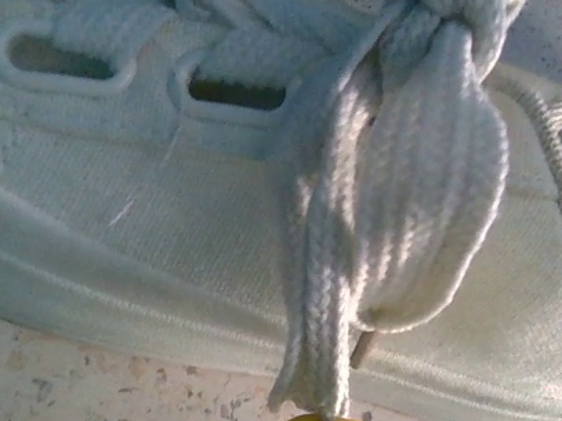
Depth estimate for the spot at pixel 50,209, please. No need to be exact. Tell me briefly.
97 mm.

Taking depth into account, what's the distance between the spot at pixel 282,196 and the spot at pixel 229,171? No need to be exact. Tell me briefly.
Around 16 mm.

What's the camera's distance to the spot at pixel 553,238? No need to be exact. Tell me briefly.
Roughly 92 mm from the viewpoint.

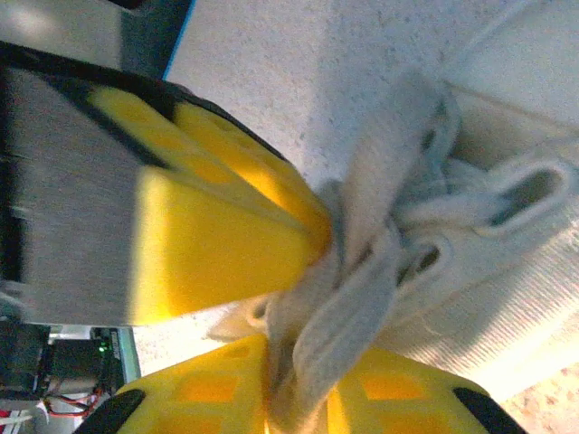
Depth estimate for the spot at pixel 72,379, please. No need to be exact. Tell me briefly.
397 mm.

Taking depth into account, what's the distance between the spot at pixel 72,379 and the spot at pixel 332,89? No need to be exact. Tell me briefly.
Around 416 mm.

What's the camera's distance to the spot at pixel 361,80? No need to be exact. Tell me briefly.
Roughly 211 mm from the viewpoint.

